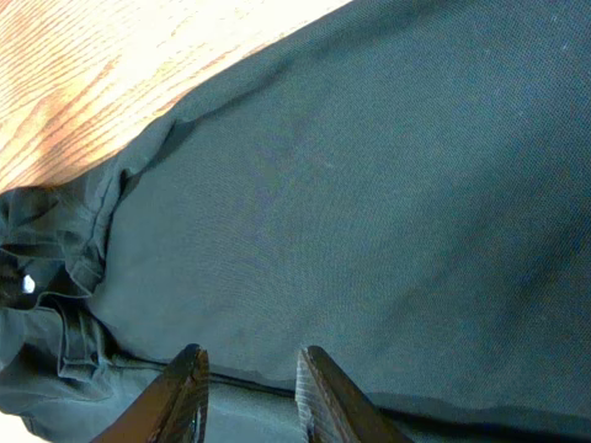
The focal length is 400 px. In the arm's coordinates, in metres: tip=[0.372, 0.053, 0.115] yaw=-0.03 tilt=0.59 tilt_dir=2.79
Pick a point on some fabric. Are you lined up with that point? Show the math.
Fabric: pixel (373, 204)
Where the gripper would land: (387, 238)
Error right in the picture: about -0.008 m
Error up in the picture: about 0.016 m
Picture right, in the arm's axes = (cos(yaw), sin(yaw)) = (cos(-0.03), sin(-0.03)) = (1.000, -0.030)
Picture up, in the arm's axes = (-sin(yaw), cos(yaw)) = (0.030, 1.000)
Move = error right * picture right + error up * picture up = -0.008 * (1.000, -0.030) + 0.016 * (0.030, 1.000) = (-0.008, 0.016) m
New position = tip + move = (0.372, 0.053) + (-0.008, 0.016) = (0.364, 0.069) m
Length of the move = sqrt((-0.008)^2 + 0.016^2) = 0.018 m
Lined up (within 0.02 m)? 0.018 < 0.02, so yes
